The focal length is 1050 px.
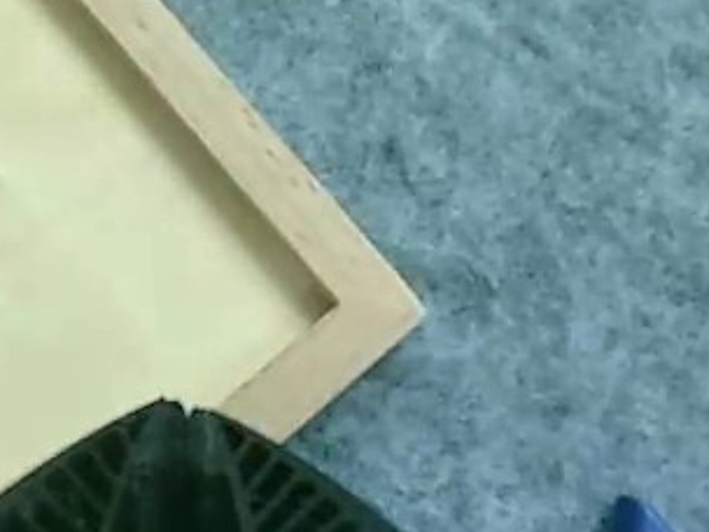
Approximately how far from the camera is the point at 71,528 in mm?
100

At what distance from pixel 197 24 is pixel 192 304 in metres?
0.05

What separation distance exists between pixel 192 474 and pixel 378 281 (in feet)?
0.17

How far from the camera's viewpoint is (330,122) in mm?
168

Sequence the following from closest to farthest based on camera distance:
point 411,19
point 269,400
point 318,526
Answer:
1. point 318,526
2. point 269,400
3. point 411,19

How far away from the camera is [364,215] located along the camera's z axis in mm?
166

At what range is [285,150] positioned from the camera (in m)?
0.16

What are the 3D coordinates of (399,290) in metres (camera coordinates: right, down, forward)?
(0.007, 0.004, 0.156)

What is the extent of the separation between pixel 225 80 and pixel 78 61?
0.081ft

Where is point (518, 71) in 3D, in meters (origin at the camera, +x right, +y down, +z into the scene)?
(0.026, -0.032, 0.173)

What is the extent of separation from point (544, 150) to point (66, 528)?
10.1 cm

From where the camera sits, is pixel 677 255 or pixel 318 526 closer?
pixel 318 526

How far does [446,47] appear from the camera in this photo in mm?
172

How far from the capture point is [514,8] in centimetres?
17.4

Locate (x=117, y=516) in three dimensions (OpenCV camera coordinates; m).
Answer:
(-0.023, 0.025, 0.104)

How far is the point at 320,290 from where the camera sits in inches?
6.22

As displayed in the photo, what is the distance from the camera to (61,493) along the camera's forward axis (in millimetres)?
107

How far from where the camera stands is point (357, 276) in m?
0.16

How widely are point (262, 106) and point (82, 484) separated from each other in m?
0.08

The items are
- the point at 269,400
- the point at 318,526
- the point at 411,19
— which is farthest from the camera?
the point at 411,19
